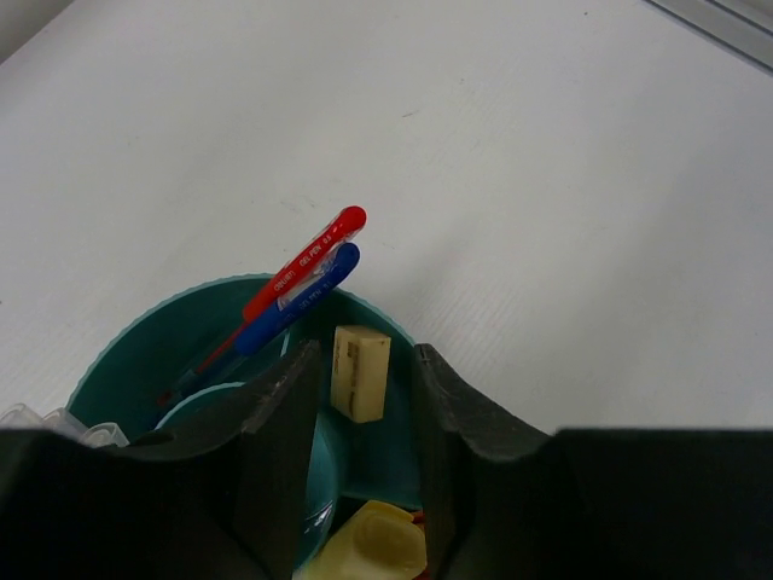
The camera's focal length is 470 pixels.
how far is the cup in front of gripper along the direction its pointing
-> 2.0 cm
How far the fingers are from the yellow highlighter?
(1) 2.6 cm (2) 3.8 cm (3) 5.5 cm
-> 3
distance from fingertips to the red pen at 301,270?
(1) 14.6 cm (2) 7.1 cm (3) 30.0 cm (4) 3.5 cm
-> 4
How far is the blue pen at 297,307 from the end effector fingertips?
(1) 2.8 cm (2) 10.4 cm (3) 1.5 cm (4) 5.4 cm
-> 1
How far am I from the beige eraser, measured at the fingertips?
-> 0.8 cm
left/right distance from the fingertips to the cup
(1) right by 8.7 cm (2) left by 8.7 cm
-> 2
